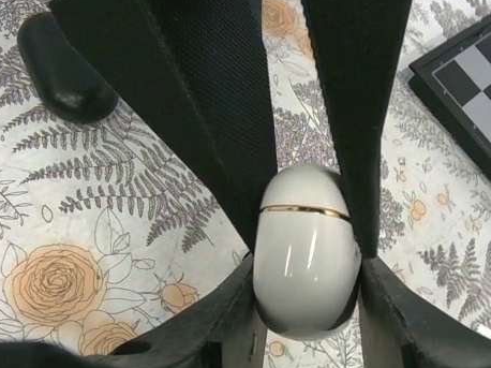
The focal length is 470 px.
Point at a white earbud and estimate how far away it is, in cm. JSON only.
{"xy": [306, 249], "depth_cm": 10.3}
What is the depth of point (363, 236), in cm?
11.6
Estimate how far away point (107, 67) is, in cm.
9.9
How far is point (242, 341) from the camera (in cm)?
9.9
